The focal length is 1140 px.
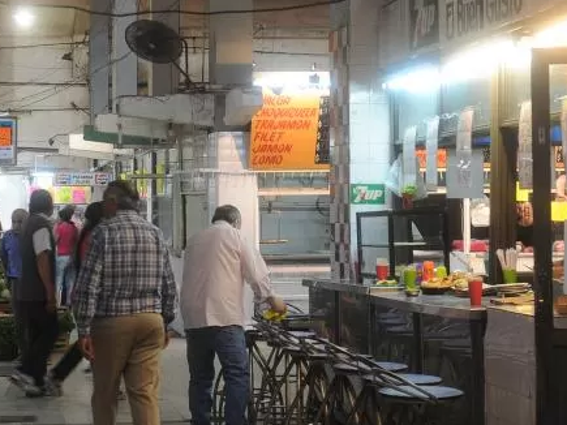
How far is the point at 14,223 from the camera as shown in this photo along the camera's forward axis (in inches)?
547

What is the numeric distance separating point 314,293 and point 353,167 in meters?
1.64

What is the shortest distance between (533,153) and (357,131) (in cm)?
539

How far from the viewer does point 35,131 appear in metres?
31.1

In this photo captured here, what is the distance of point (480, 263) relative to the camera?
9.38m

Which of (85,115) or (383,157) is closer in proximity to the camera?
(383,157)

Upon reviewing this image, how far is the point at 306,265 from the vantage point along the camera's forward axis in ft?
74.5

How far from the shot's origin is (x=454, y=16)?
31.0ft

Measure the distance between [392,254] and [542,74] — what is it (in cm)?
474

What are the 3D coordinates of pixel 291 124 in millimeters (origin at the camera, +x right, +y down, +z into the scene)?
(99, -1176, 15298)

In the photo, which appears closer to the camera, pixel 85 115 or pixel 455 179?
pixel 455 179

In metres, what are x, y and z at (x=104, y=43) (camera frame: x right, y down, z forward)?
(-4.13, -3.91, 26.14)

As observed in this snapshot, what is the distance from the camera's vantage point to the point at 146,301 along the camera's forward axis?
7.38 m

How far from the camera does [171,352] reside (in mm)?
15064

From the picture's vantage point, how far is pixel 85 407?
10377 millimetres

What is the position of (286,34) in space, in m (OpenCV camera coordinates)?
(0.05, -3.92, 25.21)

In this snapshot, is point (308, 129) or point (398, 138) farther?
point (308, 129)

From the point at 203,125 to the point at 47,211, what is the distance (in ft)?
18.1

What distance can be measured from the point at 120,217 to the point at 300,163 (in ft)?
26.1

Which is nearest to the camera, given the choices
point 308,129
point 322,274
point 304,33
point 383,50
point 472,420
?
point 472,420

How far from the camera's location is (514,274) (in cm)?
781

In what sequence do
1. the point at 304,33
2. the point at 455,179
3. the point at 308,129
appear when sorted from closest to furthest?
the point at 455,179 → the point at 308,129 → the point at 304,33

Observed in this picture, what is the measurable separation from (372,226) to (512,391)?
5.12 meters
